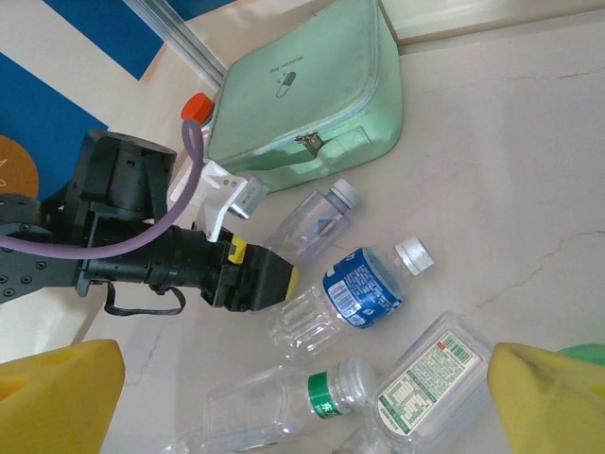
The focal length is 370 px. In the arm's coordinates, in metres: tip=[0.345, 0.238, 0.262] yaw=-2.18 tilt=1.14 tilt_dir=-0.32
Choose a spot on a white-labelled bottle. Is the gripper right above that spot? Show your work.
White-labelled bottle: at (427, 375)
Spot straight below the gripper: (487, 434)
Gap right in the image ~ -0.020 m
Gap up in the image ~ 0.032 m
Image right, in the arm's axes = (cos(yaw), sin(yaw)) = (cos(-2.18), sin(-2.18)) = (-0.572, -0.820)
Image up, in the arm's axes = (-sin(yaw), cos(yaw)) = (0.820, -0.572)
Move = gap right * image right + gap up * image up = -0.020 * (-0.572, -0.820) + 0.032 * (0.820, -0.572) = (0.038, -0.002) m
Goal = tip + move = (0.345, 0.238) + (0.038, -0.002) = (0.383, 0.236) m
Distance to move = sqrt(0.038**2 + (-0.002)**2) = 0.038 m
Lined up (within 0.02 m)? 0.038 >= 0.02, so no
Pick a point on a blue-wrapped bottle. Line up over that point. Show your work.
Blue-wrapped bottle: at (357, 288)
Spot straight below the gripper: (487, 434)
Gap right in the image ~ -0.066 m
Gap up in the image ~ 0.107 m
Image right, in the arm's axes = (cos(yaw), sin(yaw)) = (cos(-2.18), sin(-2.18)) = (-0.572, -0.820)
Image up, in the arm's axes = (-sin(yaw), cos(yaw)) = (0.820, -0.572)
Move = gap right * image right + gap up * image up = -0.066 * (-0.572, -0.820) + 0.107 * (0.820, -0.572) = (0.125, -0.007) m
Goal = tip + move = (0.345, 0.238) + (0.125, -0.007) = (0.470, 0.231) m
Distance to move = sqrt(0.125**2 + (-0.007)**2) = 0.125 m
Lined up already (within 0.02 m)? 0.125 >= 0.02, so no
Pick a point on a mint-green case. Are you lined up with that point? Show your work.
Mint-green case: at (312, 113)
Spot straight below the gripper: (487, 434)
Gap right in the image ~ -0.087 m
Gap up in the image ~ 0.309 m
Image right, in the arm's axes = (cos(yaw), sin(yaw)) = (cos(-2.18), sin(-2.18)) = (-0.572, -0.820)
Image up, in the arm's axes = (-sin(yaw), cos(yaw)) = (0.820, -0.572)
Move = gap right * image right + gap up * image up = -0.087 * (-0.572, -0.820) + 0.309 * (0.820, -0.572) = (0.303, -0.105) m
Goal = tip + move = (0.345, 0.238) + (0.303, -0.105) = (0.648, 0.133) m
Distance to move = sqrt(0.303**2 + (-0.105)**2) = 0.321 m
Lined up (within 0.02 m)? 0.321 >= 0.02, so no
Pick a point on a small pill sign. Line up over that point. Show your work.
Small pill sign: at (290, 79)
Spot straight below the gripper: (487, 434)
Gap right in the image ~ -0.120 m
Gap up in the image ~ 0.397 m
Image right, in the arm's axes = (cos(yaw), sin(yaw)) = (cos(-2.18), sin(-2.18)) = (-0.572, -0.820)
Image up, in the arm's axes = (-sin(yaw), cos(yaw)) = (0.820, -0.572)
Move = gap right * image right + gap up * image up = -0.120 * (-0.572, -0.820) + 0.397 * (0.820, -0.572) = (0.394, -0.129) m
Goal = tip + move = (0.345, 0.238) + (0.394, -0.129) = (0.739, 0.109) m
Distance to move = sqrt(0.394**2 + (-0.129)**2) = 0.415 m
Lined up already (within 0.02 m)? 0.415 >= 0.02, so no
